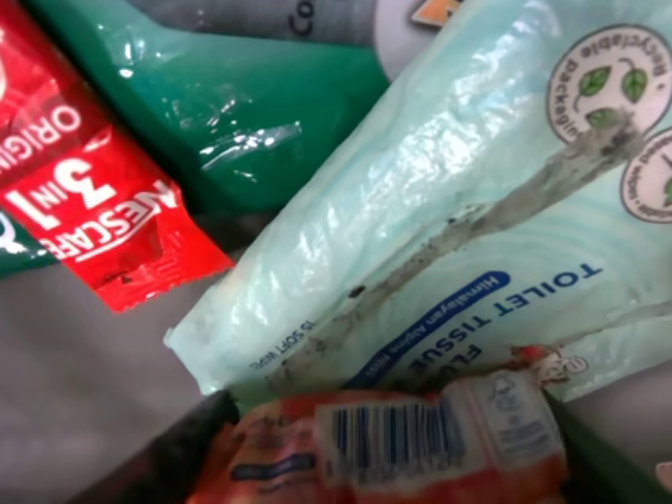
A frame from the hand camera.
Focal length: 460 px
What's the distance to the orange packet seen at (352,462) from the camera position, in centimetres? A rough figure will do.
7 centimetres
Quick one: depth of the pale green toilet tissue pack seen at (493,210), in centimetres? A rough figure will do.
6 centimetres
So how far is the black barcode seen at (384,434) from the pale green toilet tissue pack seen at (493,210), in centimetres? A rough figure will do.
4 centimetres
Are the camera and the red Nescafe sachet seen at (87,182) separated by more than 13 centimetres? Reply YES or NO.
NO
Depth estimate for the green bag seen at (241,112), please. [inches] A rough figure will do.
3 inches
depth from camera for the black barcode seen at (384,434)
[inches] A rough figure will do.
3 inches
